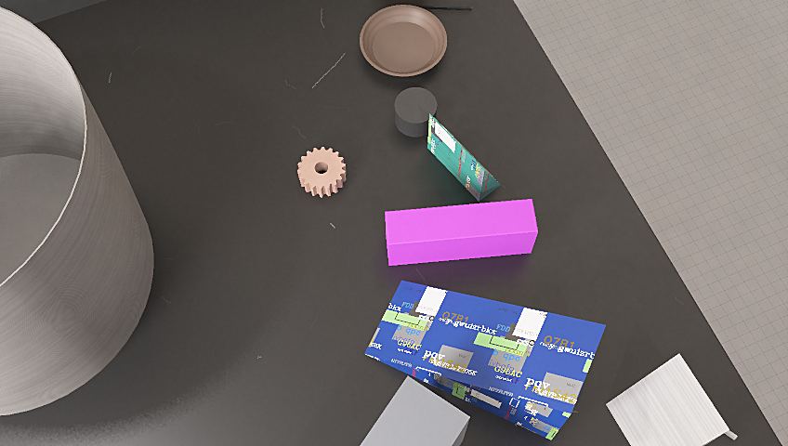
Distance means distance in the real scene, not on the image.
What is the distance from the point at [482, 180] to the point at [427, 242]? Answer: 71 millimeters
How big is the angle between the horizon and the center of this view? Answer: 65°
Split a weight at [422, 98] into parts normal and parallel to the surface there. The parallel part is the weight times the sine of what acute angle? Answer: 0°
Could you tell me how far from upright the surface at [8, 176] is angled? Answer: 90°
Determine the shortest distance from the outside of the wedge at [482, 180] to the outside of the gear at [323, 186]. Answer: 73 millimeters
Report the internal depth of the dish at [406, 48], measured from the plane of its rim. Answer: 10 millimeters
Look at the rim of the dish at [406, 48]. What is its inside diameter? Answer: 73 millimeters
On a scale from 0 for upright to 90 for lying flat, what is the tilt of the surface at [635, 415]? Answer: 33°
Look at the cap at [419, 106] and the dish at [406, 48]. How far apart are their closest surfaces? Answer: 19 millimeters
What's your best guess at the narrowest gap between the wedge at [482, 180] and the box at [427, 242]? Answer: 22 millimeters
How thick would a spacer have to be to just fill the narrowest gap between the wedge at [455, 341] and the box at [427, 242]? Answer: 13 millimeters
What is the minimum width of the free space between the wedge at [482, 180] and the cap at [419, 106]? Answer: 11 millimeters
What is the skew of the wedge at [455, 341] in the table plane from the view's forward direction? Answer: 64°
